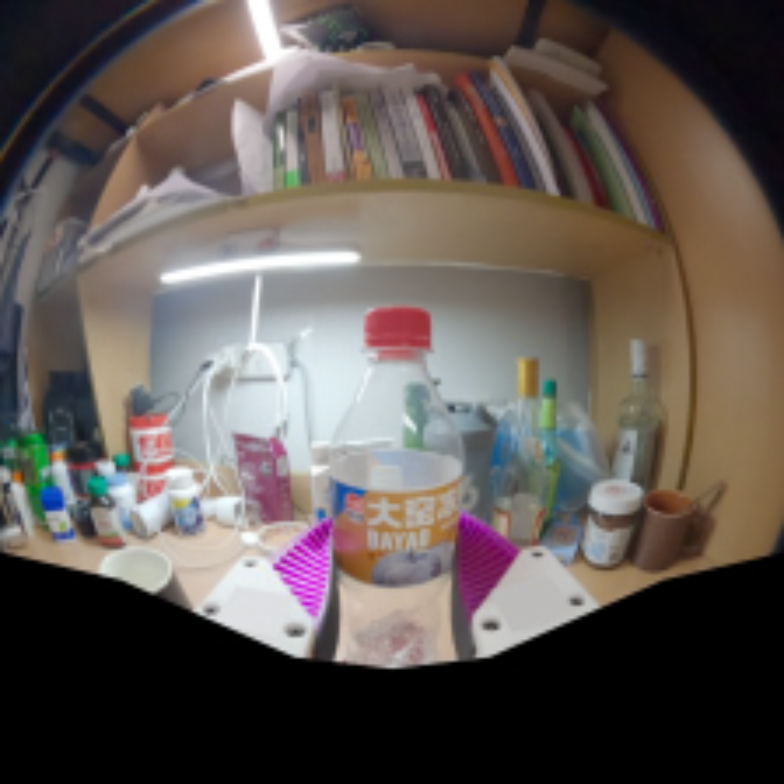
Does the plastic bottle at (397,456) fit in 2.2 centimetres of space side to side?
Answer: No.
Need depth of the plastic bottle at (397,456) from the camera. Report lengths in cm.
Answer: 9.7 centimetres.
